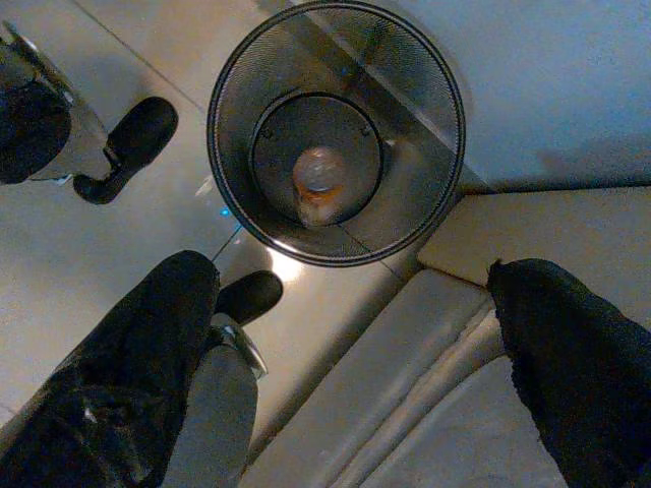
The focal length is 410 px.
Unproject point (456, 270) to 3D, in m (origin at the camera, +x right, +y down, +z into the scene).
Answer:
(0.160, 0.039, 0.497)

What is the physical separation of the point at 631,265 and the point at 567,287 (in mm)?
277

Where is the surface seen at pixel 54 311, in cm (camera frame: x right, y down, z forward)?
(-39.9, 10.7, 60.2)

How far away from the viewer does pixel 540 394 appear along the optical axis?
0.262 ft

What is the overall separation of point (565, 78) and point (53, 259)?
667 mm

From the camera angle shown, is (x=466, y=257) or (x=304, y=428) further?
(x=304, y=428)

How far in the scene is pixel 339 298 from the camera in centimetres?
68.3

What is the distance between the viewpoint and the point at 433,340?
470 millimetres

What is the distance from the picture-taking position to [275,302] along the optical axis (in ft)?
2.175

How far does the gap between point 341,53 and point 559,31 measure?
26.9cm

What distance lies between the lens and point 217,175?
430 millimetres

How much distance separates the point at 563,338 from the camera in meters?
0.075

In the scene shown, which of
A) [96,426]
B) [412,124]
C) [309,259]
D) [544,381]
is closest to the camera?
[96,426]

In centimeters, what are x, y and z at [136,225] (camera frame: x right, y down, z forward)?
(-28.2, -2.1, 61.3)

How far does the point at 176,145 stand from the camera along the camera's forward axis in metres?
0.604

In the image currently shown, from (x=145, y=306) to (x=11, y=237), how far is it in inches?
25.60

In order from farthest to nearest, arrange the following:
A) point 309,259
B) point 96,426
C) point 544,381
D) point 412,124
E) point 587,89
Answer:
point 412,124
point 309,259
point 587,89
point 544,381
point 96,426

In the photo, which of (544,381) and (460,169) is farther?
(460,169)

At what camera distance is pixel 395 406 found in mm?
460

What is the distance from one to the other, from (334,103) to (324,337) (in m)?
0.375

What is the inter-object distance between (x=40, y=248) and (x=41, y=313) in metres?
0.097

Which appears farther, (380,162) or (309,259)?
(380,162)

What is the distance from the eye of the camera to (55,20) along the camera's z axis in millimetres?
545
